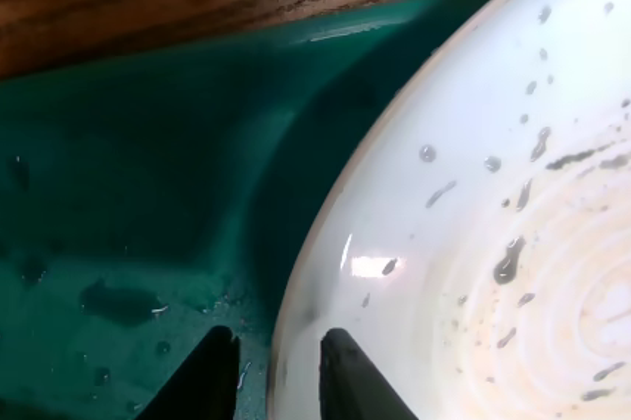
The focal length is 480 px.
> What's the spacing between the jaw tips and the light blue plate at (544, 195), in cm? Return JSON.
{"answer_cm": 6.7}
